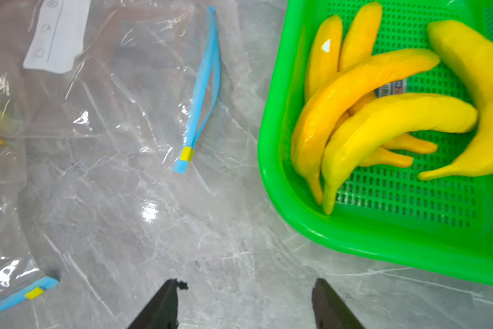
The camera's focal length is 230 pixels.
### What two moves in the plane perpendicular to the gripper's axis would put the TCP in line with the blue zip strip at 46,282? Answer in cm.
21.1 cm left, then 12.7 cm down

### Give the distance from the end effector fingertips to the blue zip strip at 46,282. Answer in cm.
About 26.6 cm

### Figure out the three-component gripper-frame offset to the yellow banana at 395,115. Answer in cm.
12.7 cm right, then 3.2 cm up, then 13.1 cm forward

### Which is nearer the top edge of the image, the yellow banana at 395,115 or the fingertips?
The yellow banana at 395,115

